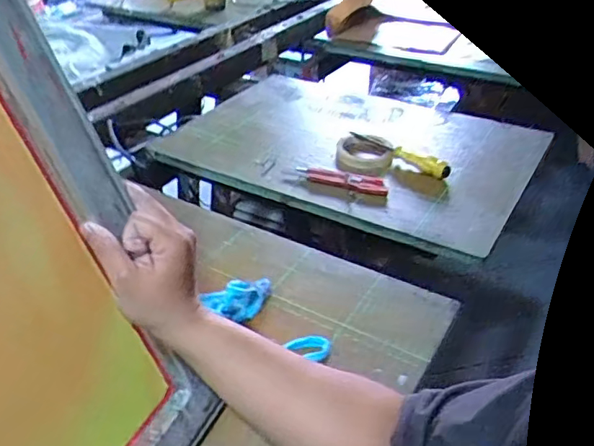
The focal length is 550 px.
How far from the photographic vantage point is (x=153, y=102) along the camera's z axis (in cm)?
115.4

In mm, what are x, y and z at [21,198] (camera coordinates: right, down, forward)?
(-193, -17, 386)

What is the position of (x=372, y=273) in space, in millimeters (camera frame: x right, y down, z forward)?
(91, 61, 666)

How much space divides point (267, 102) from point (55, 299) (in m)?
0.70

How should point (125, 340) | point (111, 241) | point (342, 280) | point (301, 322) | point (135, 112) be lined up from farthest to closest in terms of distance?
1. point (135, 112)
2. point (342, 280)
3. point (301, 322)
4. point (125, 340)
5. point (111, 241)

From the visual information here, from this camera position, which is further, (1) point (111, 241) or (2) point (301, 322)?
(2) point (301, 322)

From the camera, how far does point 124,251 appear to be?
411 mm

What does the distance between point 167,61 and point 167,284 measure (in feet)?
3.59

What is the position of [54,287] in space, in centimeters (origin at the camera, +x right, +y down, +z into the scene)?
(-17.9, 4.8, 40.8)

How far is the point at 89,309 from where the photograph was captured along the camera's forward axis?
431mm

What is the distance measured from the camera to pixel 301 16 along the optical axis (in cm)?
129.4

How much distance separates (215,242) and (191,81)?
0.53 metres

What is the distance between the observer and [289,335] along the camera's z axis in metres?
0.58

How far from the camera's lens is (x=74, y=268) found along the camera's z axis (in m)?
0.42

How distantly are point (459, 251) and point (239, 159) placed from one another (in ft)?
1.23

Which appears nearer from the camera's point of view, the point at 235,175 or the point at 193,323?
the point at 193,323

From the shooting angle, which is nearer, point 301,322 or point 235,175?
point 301,322

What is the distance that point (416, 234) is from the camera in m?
0.73

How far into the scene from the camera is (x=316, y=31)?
136.5 cm

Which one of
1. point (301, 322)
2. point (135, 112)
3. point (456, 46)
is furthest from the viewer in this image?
point (456, 46)

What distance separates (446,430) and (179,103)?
38.51 inches

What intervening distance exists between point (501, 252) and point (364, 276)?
17.0 centimetres

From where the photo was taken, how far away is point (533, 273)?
63.2 centimetres
